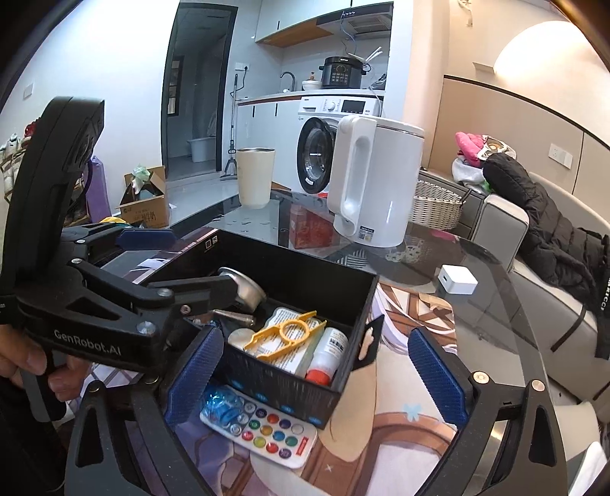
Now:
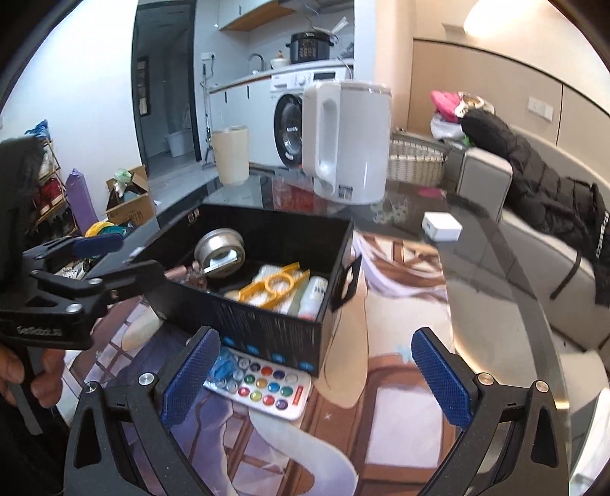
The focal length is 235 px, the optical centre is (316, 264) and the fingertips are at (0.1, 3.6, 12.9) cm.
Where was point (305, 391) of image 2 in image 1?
[309, 443]
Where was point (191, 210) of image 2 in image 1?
[209, 234]
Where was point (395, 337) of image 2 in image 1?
[404, 395]
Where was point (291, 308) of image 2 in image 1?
[304, 358]
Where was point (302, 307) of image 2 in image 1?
[315, 359]
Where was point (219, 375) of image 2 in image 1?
[224, 419]
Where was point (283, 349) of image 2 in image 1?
[294, 404]
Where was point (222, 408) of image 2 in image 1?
[223, 449]
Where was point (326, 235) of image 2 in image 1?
[349, 287]
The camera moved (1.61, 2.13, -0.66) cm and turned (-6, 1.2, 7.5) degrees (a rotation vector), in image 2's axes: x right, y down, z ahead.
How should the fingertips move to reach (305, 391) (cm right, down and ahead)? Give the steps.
Same point in image 1: (309, 443)
Lens distortion: too large to triangulate
Depth: about 15.0 cm
Right of the camera: about -0.8 cm
Down from the camera: about 9.1 cm
From the fingertips = (right, down, depth) - fingertips = (-0.8, 9.1, 15.0) - (0.1, 3.6, 12.9) = (-0.9, 5.5, 2.1) cm
Between the fingers? no
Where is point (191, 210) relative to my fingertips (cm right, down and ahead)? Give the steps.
Same point in image 1: (209, 234)
Lens distortion: too large to triangulate
Depth: about 22.3 cm
Right of the camera: about -13.5 cm
Down from the camera: about -5.9 cm
From the fingertips = (right, down, depth) - fingertips = (-13.5, -5.9, 22.3) - (0.1, 3.6, 12.9) = (-13.6, -9.5, 9.4) cm
Between the fingers? no
